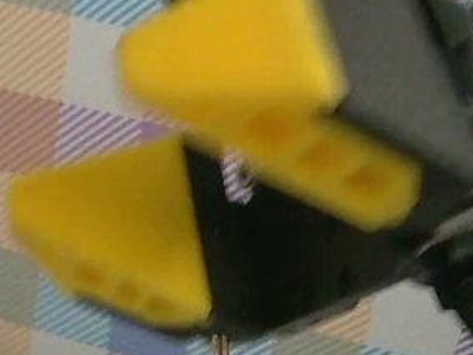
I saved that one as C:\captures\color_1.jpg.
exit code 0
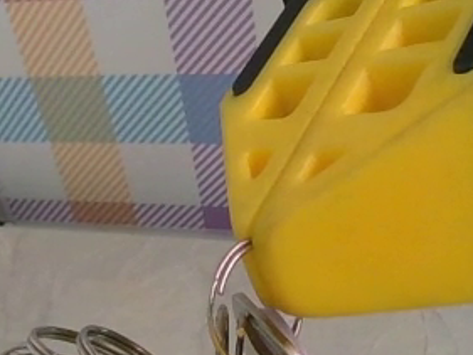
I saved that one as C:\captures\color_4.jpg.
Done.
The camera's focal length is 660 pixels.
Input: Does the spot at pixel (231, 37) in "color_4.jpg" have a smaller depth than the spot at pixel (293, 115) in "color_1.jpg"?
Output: no
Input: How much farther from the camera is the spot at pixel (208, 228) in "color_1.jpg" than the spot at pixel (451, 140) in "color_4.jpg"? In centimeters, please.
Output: 11.5cm
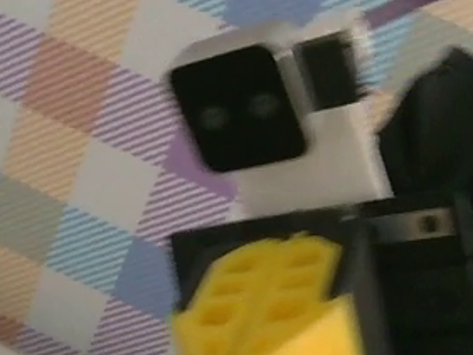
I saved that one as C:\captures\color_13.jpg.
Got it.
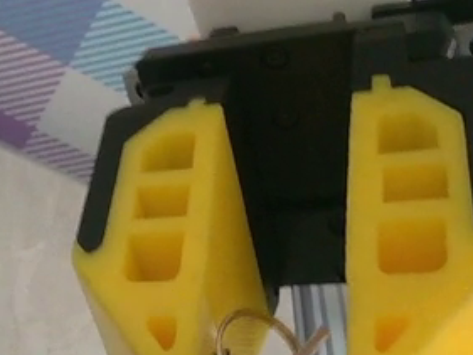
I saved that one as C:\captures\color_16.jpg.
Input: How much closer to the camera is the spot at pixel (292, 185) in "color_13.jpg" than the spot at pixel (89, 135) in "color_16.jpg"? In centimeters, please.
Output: 48.7cm
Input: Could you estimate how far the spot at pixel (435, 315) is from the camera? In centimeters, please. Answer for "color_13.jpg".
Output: ~20.9cm
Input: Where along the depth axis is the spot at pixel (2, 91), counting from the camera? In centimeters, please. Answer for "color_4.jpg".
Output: ~74.7cm
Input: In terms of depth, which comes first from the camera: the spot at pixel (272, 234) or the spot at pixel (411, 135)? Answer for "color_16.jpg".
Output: the spot at pixel (411, 135)
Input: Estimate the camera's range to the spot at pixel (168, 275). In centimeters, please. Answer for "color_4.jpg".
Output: ~68.2cm
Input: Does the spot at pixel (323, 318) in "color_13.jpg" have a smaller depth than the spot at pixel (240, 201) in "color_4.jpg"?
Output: no
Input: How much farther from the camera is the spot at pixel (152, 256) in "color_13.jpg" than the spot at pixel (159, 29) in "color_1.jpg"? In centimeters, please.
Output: 64.9cm
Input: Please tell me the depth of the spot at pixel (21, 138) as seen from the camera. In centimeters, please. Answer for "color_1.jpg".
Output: ~68.3cm
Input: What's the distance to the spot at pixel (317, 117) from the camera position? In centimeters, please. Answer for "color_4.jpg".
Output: ~9.8cm
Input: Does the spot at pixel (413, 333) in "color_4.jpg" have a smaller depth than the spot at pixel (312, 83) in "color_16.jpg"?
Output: no
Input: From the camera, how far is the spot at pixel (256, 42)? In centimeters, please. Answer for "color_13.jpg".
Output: ~20.0cm
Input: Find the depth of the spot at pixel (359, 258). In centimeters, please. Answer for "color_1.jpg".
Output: ~17.1cm
